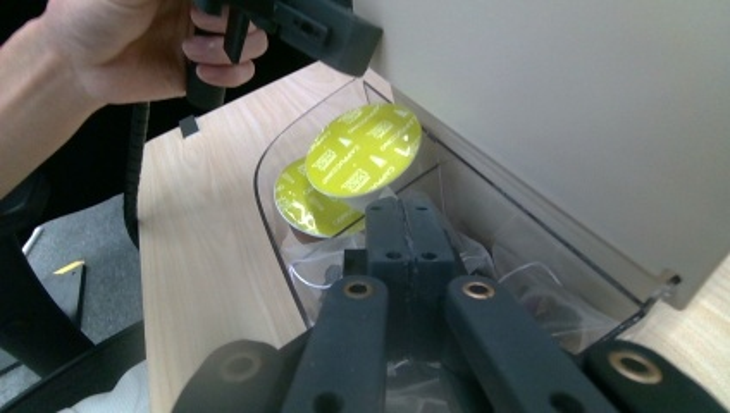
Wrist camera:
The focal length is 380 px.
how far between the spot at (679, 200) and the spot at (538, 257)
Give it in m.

0.055

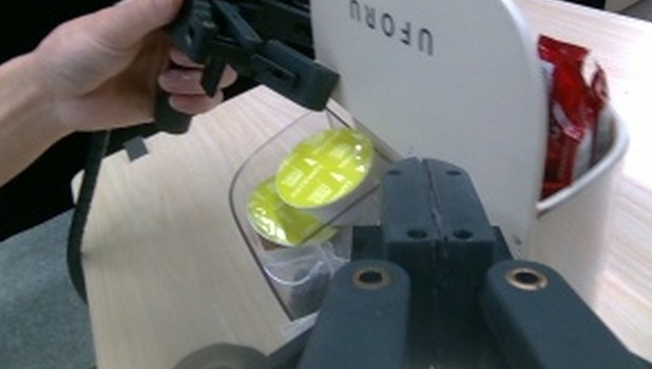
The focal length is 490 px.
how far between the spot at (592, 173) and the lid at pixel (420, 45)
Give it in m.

0.076

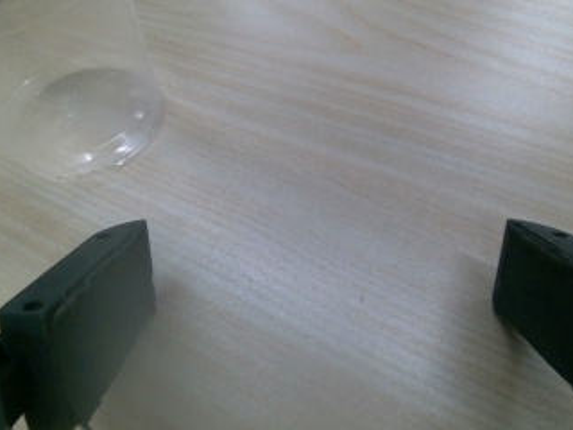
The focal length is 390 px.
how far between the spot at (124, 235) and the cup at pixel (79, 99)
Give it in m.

0.062

